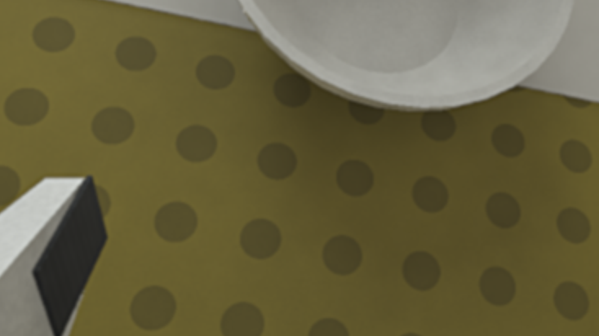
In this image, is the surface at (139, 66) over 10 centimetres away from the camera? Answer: yes
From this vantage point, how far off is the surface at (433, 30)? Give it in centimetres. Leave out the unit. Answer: 20.1
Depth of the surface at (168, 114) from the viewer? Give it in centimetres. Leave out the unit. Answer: 18.7
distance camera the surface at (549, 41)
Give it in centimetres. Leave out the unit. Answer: 17.1
